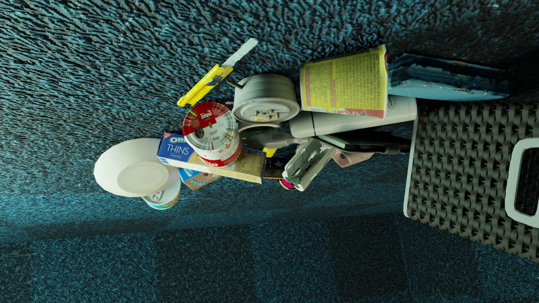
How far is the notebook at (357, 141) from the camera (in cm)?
78.5
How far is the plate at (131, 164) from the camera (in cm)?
82.2
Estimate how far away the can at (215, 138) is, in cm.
67.5
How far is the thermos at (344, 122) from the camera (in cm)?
70.6
